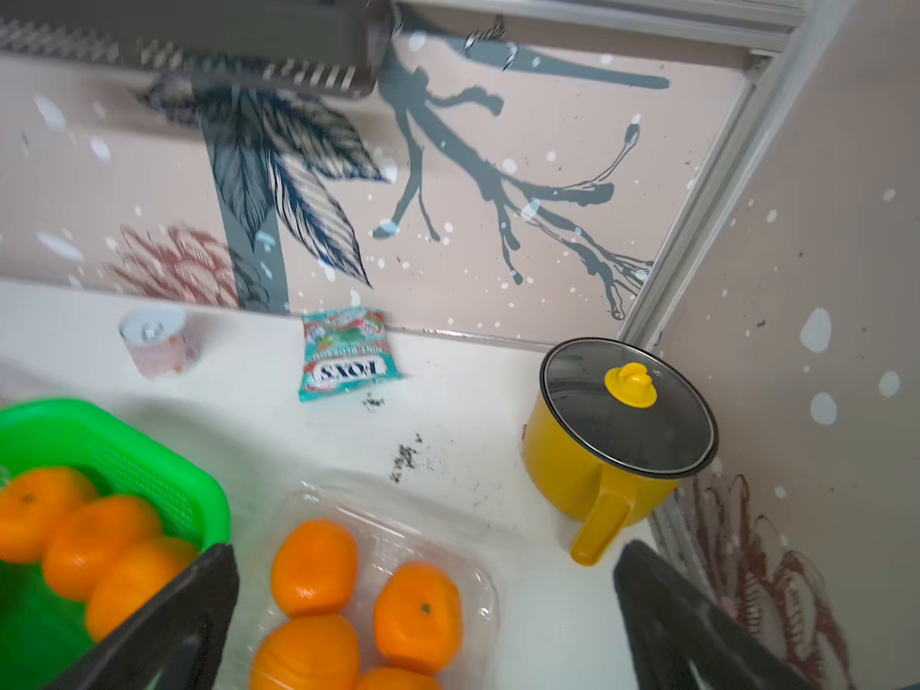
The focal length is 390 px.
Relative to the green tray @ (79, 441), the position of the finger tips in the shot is lower.
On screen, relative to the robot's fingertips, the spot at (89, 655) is lower.
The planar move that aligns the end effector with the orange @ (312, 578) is 0.09 m to the left and 0.21 m down.
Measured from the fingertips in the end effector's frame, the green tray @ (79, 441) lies 0.33 m to the left, 0.15 m down and 0.22 m forward.
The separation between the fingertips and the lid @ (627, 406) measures 0.34 m.
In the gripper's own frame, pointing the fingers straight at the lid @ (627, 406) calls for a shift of 0.19 m to the right and 0.13 m down.
